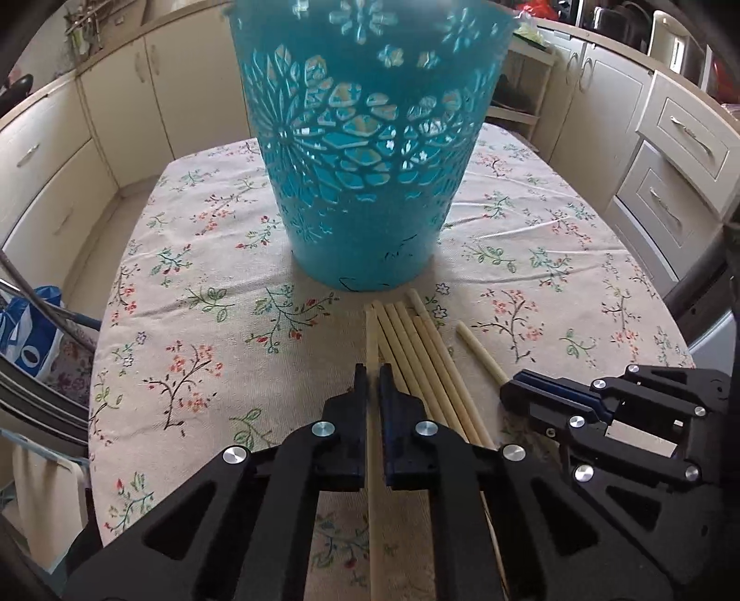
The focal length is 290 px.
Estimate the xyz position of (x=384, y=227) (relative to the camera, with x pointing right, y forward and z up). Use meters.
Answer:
(0.008, 0.128, 0.034)

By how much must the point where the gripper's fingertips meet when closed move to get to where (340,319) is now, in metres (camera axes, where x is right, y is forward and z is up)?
(-0.015, 0.032, 0.024)

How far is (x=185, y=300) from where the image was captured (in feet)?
0.530

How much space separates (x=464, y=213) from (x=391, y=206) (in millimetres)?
135

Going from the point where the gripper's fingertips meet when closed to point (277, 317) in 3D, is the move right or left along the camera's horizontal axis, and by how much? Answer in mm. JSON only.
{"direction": "left", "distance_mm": 52}

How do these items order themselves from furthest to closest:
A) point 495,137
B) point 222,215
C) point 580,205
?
point 495,137, point 580,205, point 222,215

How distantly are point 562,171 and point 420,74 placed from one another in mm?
1076

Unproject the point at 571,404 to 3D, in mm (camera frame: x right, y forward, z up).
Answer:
(91, 97, -46)

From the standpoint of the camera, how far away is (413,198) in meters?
0.117

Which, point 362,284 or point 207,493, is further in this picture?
point 362,284

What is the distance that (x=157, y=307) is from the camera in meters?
0.157

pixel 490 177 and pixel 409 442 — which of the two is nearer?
pixel 409 442

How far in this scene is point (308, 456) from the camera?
0.065 meters

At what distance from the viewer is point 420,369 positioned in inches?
5.65

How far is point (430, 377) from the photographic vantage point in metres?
0.141

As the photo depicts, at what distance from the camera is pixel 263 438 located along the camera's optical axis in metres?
0.120

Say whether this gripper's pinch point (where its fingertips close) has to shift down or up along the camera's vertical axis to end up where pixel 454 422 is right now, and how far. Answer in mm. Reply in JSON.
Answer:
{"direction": "down", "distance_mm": 24}

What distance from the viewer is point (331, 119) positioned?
0.082 meters

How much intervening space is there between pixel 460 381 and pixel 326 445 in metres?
0.090

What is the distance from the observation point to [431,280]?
7.18 inches

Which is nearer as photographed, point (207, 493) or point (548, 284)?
point (207, 493)

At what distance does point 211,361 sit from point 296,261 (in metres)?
0.085

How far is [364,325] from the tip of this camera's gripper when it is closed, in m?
0.036

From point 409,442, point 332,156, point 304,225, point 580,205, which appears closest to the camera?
point 409,442

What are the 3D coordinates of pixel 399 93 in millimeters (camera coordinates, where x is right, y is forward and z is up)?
(10, 73, 66)

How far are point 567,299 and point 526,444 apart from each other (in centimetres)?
11.7

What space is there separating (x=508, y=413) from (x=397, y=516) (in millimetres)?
78
